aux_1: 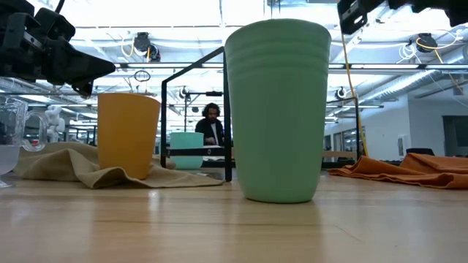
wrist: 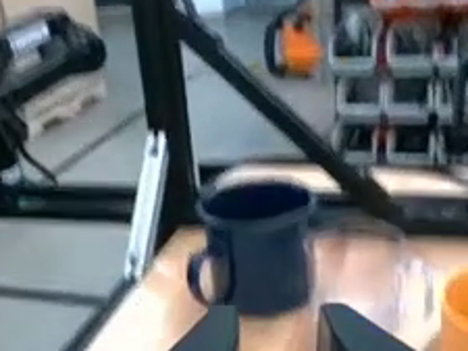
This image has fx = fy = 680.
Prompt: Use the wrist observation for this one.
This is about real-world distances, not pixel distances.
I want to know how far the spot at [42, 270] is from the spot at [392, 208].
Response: Measured in 3D, the distance from the spot at [42, 270] to the spot at [392, 208] is 2.03 m.

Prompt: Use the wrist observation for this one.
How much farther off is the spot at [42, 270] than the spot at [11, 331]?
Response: Compared with the spot at [11, 331], the spot at [42, 270] is farther from the lens by 0.37 m.

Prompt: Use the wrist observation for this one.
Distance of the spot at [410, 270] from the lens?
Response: Seen from the camera, the spot at [410, 270] lies at a depth of 0.60 m.

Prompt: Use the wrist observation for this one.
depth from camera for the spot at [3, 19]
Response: The spot at [3, 19] has a depth from the camera of 3.81 m.

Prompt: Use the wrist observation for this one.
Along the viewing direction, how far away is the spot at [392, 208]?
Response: Looking through the camera, the spot at [392, 208] is about 0.66 m away.

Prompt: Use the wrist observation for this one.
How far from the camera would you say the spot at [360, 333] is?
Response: Measured from the camera, the spot at [360, 333] is 0.09 m away.

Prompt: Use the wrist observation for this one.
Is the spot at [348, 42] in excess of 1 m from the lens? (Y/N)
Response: Y

